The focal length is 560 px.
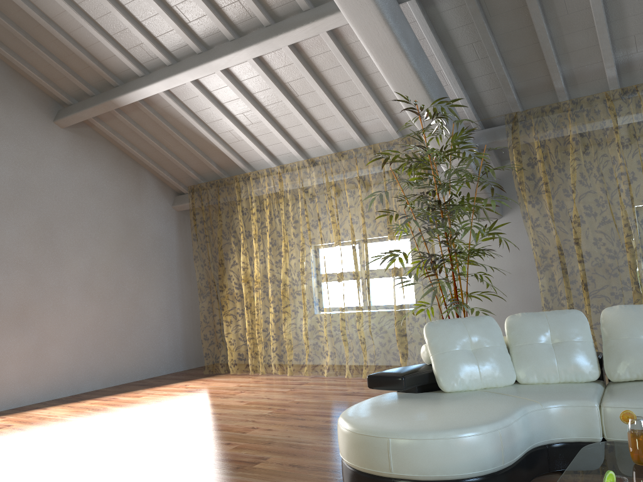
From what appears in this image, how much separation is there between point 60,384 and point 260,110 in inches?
153

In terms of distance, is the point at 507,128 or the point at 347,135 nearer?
the point at 347,135

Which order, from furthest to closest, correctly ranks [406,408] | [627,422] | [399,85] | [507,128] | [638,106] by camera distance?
[507,128] > [638,106] > [399,85] > [406,408] > [627,422]

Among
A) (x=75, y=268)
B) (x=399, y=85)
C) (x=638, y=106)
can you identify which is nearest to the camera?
(x=399, y=85)

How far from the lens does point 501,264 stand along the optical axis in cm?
624

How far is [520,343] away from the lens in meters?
3.31

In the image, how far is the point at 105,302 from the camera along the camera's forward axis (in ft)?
23.0

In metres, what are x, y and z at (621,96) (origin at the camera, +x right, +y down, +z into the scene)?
(5.54, -2.66, 10.29)

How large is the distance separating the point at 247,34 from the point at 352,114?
1437 mm

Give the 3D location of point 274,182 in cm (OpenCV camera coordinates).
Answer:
(-133, -166, 1579)

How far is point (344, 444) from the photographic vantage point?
2.69 meters

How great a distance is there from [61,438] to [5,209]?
2.89 meters

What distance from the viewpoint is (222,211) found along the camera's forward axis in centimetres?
1788

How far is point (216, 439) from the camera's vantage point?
4013 millimetres

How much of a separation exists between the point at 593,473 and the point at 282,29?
4.15 meters

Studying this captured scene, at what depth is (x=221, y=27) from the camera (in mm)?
5156

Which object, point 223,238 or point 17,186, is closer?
point 17,186

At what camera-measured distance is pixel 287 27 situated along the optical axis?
4828 millimetres

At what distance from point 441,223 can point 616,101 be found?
7934mm

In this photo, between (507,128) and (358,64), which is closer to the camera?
(358,64)

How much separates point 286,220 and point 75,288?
9.99 meters

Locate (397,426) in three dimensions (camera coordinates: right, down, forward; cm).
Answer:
(35, 85, 254)

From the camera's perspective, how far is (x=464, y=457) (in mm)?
2394
